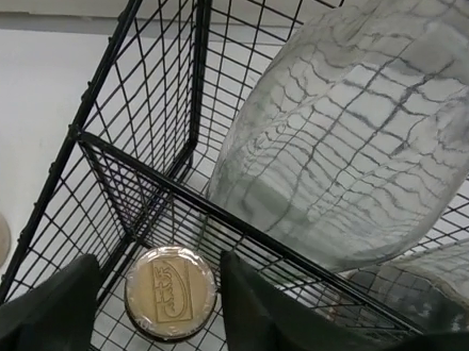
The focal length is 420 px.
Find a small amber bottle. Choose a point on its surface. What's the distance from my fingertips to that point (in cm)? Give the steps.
Where the fingertips would meet: pixel (158, 261), depth ≈ 14.9 cm
Small amber bottle: pixel (171, 291), depth ≈ 12.4 cm
Forward = object depth − fingertip depth = 12.4 − 14.9 = -2.5 cm
Right of the fingertips ≈ 0.4 cm
Down from the fingertips ≈ 0.6 cm
Distance = √(forward² + right² + down²) = √((-2.5)² + 0.4² + 0.6²) = 2.6 cm
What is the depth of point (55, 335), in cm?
9.4
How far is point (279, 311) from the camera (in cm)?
9.0
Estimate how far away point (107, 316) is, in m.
0.30
